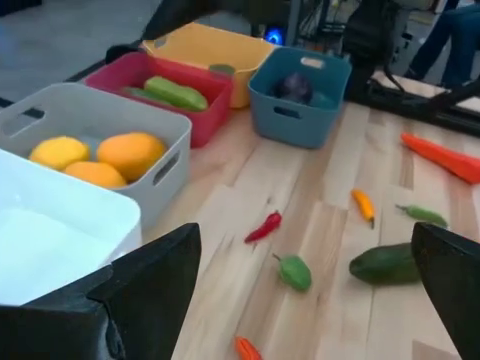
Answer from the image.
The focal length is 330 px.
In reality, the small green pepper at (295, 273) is 1.2 inches wide.
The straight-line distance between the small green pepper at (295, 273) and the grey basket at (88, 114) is 13.5 inches.
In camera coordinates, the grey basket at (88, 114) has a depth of 17.0 inches.
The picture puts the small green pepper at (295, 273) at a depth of 13.0 inches.
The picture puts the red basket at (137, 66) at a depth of 21.0 inches.
